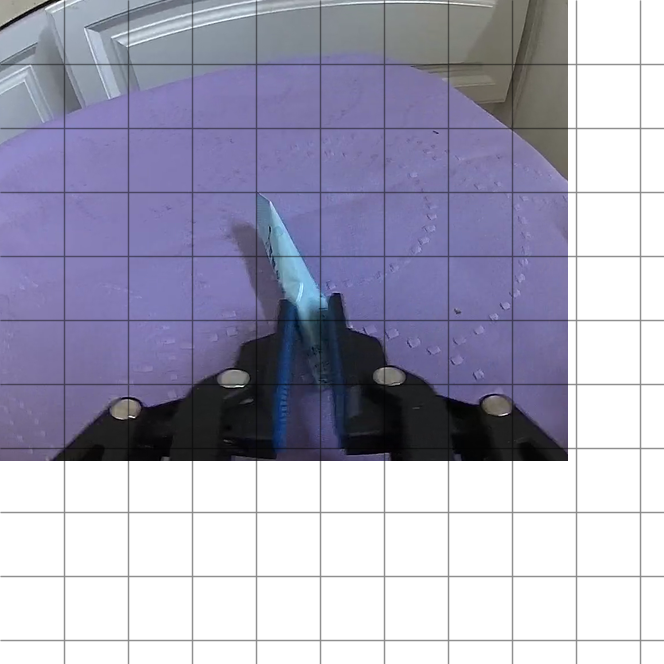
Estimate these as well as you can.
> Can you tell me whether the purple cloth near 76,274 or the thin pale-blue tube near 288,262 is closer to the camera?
thin pale-blue tube
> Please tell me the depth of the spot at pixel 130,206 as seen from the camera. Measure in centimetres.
18.8
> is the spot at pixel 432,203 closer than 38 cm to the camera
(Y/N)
Y
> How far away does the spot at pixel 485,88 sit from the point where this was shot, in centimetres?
56.6
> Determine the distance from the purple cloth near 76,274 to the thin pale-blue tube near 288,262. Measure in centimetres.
11.5
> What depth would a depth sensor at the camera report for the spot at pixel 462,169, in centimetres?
17.7
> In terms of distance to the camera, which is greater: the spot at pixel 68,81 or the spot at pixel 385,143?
spot at pixel 68,81
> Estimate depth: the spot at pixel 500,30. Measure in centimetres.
46.8
